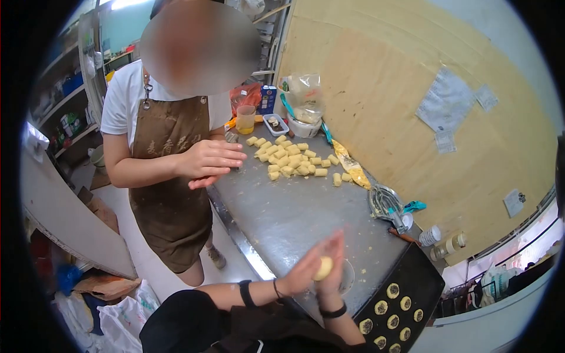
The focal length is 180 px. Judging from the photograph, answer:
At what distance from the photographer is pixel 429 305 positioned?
0.545m

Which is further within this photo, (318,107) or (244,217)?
(318,107)

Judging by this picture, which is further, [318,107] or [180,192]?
[318,107]

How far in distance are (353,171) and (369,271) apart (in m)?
0.552

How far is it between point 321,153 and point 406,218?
63.5 centimetres

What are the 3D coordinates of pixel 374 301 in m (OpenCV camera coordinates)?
(0.326, 0.518, 0.568)

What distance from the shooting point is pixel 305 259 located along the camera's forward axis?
0.318m

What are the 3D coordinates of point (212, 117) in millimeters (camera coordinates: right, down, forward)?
(-259, -185, 504)

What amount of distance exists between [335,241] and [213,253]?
1.229 m

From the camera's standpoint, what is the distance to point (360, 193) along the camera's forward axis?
0.936 metres

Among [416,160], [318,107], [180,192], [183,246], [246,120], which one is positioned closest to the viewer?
[180,192]

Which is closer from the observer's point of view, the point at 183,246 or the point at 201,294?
the point at 201,294

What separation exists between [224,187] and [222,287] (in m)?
0.515

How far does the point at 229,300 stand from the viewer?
30.0 cm

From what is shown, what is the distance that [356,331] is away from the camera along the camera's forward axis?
284 millimetres

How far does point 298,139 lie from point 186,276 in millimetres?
981

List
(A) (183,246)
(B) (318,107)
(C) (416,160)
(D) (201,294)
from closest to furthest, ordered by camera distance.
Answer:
1. (D) (201,294)
2. (A) (183,246)
3. (C) (416,160)
4. (B) (318,107)

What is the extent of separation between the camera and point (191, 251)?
63.9 cm

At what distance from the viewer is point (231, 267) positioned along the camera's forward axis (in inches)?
50.60

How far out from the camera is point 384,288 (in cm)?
61.0

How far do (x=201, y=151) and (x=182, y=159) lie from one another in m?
0.057

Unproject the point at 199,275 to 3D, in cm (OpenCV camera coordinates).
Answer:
(-44.3, 45.6, 66.0)

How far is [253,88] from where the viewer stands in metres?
1.106
